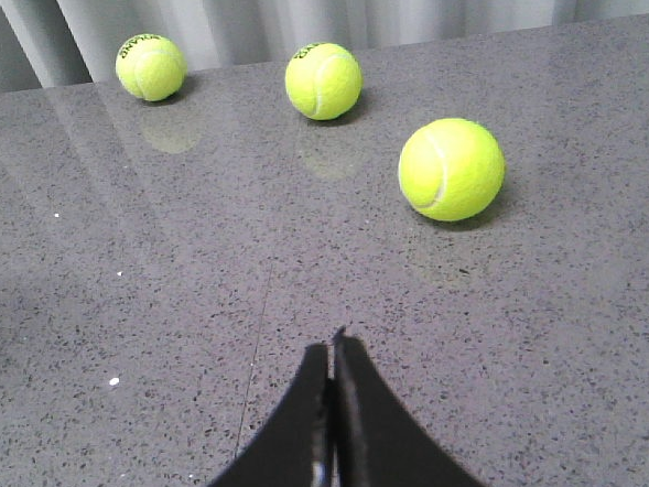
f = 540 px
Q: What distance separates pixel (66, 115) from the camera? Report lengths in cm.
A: 58.8
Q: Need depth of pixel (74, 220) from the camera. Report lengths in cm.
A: 43.4
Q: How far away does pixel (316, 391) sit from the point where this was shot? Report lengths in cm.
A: 9.1
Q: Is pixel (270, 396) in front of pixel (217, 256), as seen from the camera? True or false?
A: true
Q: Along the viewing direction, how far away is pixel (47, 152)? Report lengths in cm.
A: 52.9
